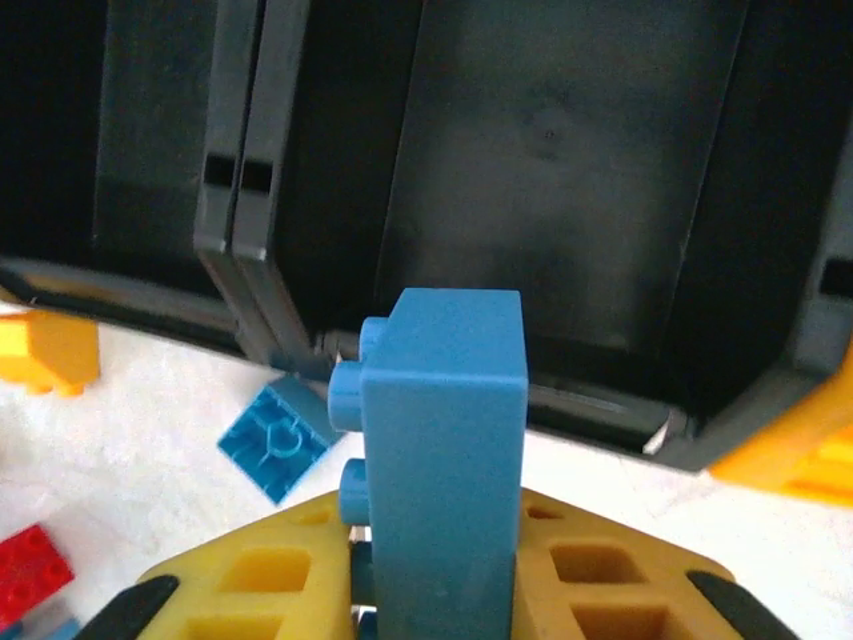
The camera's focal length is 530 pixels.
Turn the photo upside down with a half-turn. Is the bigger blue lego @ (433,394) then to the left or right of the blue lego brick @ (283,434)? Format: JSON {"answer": "left"}
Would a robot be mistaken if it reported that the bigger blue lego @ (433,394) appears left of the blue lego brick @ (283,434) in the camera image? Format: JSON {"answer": "yes"}
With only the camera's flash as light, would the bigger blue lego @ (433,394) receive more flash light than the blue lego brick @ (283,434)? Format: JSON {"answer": "yes"}
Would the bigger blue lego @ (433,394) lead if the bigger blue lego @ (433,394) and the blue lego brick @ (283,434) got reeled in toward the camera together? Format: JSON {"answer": "yes"}
